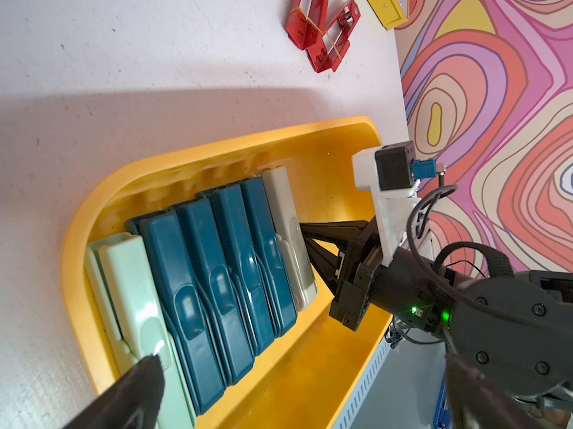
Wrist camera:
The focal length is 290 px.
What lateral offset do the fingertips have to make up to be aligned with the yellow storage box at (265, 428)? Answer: Roughly 3 cm left for the yellow storage box at (265, 428).
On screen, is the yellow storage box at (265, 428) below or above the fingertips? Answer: In the photo, the yellow storage box at (265, 428) is below the fingertips.
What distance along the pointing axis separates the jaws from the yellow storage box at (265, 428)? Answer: The yellow storage box at (265, 428) is 8 cm ahead.
